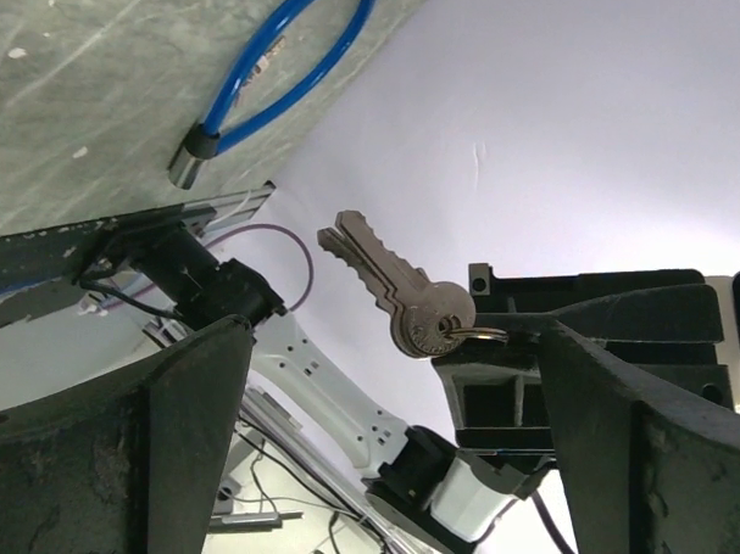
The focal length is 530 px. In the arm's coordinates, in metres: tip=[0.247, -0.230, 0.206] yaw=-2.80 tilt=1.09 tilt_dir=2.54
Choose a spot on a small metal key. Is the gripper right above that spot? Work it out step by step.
Small metal key: pixel (428, 307)
Where the gripper would land: (392, 326)
Offset right in the image ~ 0.012 m
Offset up in the image ~ 0.010 m
Image right, in the arm's axes = (cos(yaw), sin(yaw)) = (cos(-2.80), sin(-2.80)) = (-0.942, -0.335)
Image up, in the arm's axes = (-sin(yaw), cos(yaw)) = (0.335, -0.942)
Move = offset right * image right + offset up * image up = 0.012 * (-0.942, -0.335) + 0.010 * (0.335, -0.942) = (-0.008, -0.013) m
New position = tip + move = (0.247, -0.230) + (-0.008, -0.013) = (0.239, -0.243) m
Distance to move = sqrt((-0.008)**2 + (-0.013)**2) = 0.015 m
Lined up (within 0.02 m)? 0.015 < 0.02, so yes
